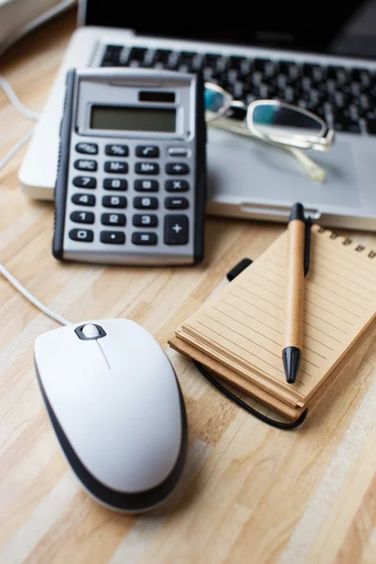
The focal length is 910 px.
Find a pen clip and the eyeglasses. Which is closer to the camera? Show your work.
Pen clip: pixel (307, 244), depth ~ 58.5 cm
Eyeglasses: pixel (271, 125), depth ~ 66.4 cm
Comparison: 58.5 < 66.4
Closer to the camera: pen clip
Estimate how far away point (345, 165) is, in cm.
65.0
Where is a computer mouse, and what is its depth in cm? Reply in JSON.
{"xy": [114, 411], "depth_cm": 46.5}
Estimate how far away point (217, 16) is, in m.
0.71
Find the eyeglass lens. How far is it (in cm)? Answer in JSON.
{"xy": [284, 121], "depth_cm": 66.5}
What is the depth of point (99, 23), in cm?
72.5
